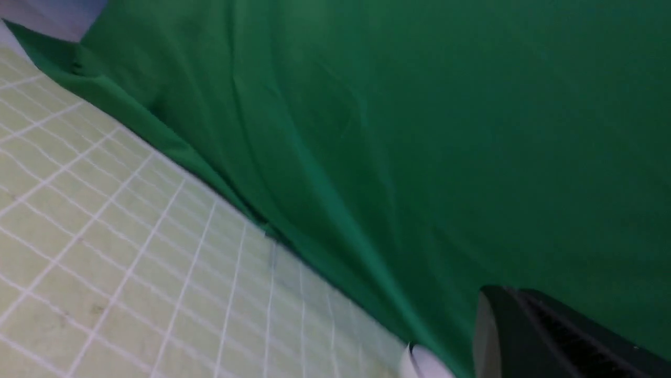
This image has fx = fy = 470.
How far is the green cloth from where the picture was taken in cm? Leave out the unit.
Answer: 66.4
